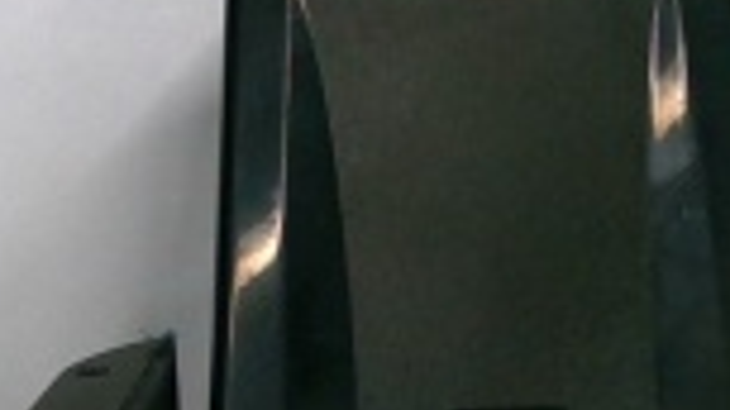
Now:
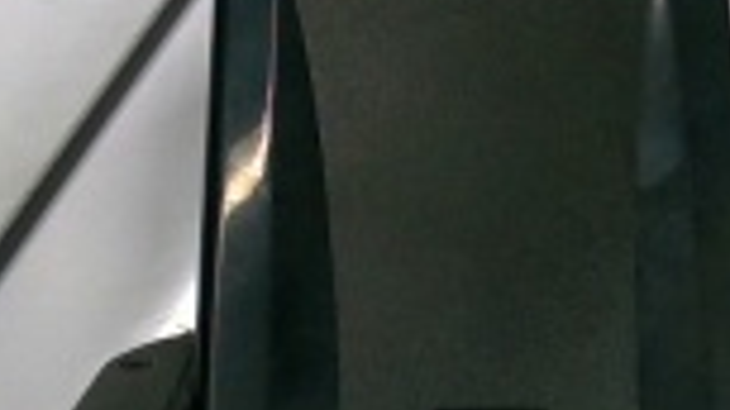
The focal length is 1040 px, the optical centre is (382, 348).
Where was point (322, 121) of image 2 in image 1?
moved
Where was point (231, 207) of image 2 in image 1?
moved
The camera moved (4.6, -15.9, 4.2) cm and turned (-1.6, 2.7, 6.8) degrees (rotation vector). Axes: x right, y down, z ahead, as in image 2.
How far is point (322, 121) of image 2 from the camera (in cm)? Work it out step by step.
Same point in image 1: it moved, so can't triangulate
Depth ≈ 8.6 cm
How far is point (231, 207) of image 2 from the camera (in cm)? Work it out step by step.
Same point in image 1: it moved, so can't triangulate
Depth ≈ 8.5 cm
